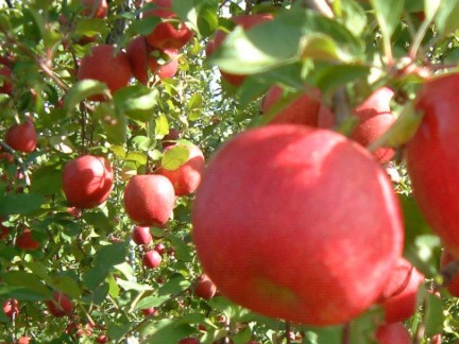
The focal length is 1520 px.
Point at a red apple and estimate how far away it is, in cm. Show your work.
Pixel: (299, 223)
Edges: (205, 175), (390, 275)
Apparent size = sqrt((390 - 205)**2 + (275 - 175)**2) = 210 px
True size ~ 8.6 cm
Depth = focal length * true size / apparent size = 1520 * 8.6 / 210 = 62.2 cm
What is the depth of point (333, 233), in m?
0.614
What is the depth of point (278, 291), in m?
0.626
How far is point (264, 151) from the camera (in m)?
0.622
